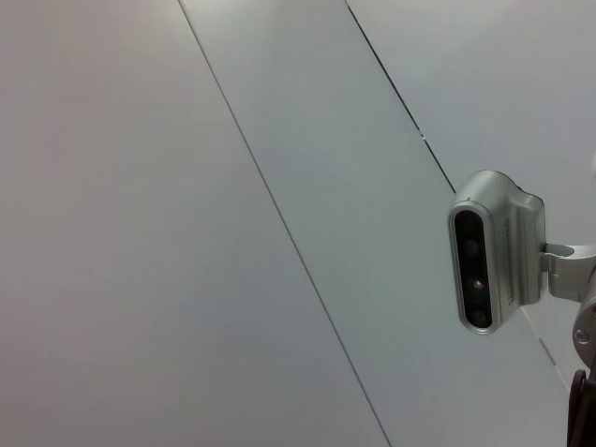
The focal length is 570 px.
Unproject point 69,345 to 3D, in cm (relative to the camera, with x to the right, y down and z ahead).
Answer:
(-17.2, 9.2, 43.3)

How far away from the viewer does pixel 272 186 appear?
2.171 ft

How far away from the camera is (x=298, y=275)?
0.62m

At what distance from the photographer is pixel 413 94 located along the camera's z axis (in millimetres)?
946

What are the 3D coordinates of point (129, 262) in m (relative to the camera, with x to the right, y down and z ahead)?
(-0.147, 0.034, 0.498)

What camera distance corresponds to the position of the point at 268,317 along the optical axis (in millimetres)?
566

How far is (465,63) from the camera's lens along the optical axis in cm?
88.5

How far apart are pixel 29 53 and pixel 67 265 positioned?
21.5 cm

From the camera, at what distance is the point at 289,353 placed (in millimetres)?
560

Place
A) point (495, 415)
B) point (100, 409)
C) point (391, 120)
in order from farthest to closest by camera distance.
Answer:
1. point (391, 120)
2. point (495, 415)
3. point (100, 409)

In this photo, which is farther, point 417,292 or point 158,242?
point 417,292

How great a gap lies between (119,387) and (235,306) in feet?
0.46

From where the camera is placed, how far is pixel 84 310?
453 millimetres

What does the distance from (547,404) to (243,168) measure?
538 mm

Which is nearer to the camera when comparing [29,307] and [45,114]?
[29,307]

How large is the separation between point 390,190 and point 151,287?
16.56 inches

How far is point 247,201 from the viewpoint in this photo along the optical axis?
625mm

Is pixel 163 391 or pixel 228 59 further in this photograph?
pixel 228 59

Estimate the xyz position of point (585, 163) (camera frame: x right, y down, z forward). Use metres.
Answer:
(0.397, -0.083, 0.802)

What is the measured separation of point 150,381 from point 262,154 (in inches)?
12.36

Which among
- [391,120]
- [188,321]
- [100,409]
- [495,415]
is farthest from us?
[391,120]

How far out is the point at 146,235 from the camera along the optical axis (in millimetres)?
522

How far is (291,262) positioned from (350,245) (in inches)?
4.15
